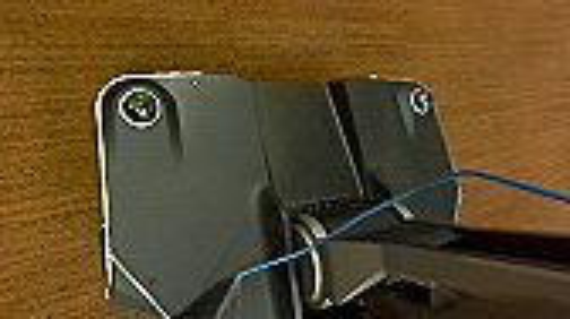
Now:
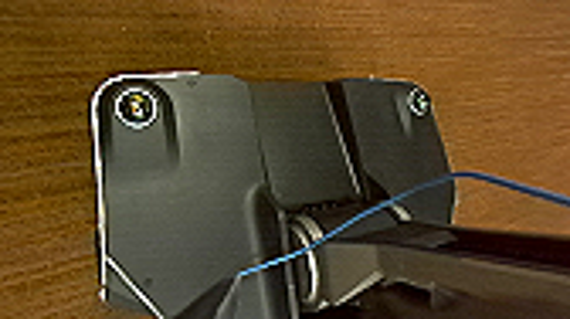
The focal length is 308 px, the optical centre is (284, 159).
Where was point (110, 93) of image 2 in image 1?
[113, 93]
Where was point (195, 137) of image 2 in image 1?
[198, 137]
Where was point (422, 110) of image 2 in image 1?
[425, 109]
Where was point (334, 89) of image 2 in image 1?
[337, 90]
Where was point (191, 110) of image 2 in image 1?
[195, 110]
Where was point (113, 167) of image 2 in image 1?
[117, 167]
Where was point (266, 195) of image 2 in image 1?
[269, 194]
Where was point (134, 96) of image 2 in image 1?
[137, 96]
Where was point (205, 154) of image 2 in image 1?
[208, 154]
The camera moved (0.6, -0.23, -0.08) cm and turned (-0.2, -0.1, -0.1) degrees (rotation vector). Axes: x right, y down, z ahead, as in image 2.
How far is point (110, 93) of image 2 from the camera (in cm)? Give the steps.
Same point in image 1: (113, 93)
Lens distortion: small
With the camera's turn undone = (113, 93) rotated by (0.2, 0.1, 0.1) degrees = (114, 92)
Disparity in x = 114 - 110 = 4 px, too small to triangulate
Depth by eye ~ 41.4 cm
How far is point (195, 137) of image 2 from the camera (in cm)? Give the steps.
Same point in image 1: (198, 137)
Lens distortion: small
With the camera's turn undone = (198, 137) rotated by (0.2, 0.1, 0.1) degrees = (199, 136)
Disparity in x = 199 - 195 = 4 px, too small to triangulate
Depth by eye ~ 45.3 cm
